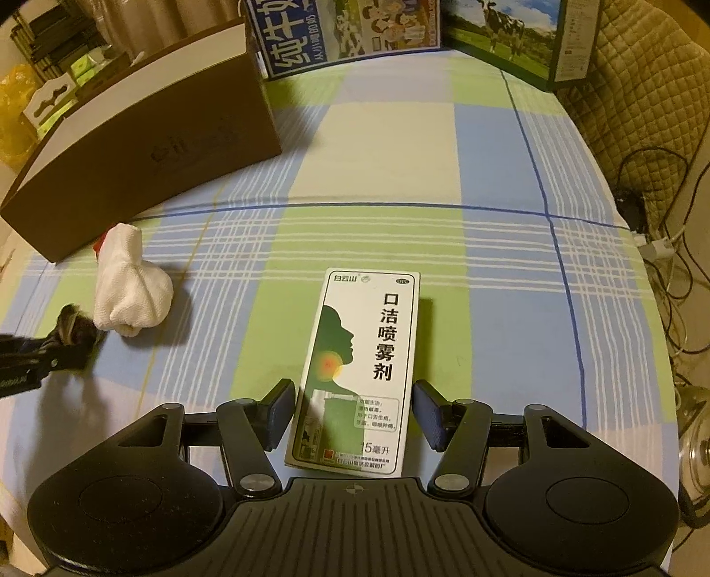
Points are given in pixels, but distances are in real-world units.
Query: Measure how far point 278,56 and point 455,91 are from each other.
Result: approximately 262 millimeters
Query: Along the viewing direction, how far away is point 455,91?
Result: approximately 337 millimeters
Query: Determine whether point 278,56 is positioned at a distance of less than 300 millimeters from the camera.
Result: no
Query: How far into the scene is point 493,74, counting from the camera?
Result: approximately 357 millimeters
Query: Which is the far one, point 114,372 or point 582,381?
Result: point 114,372
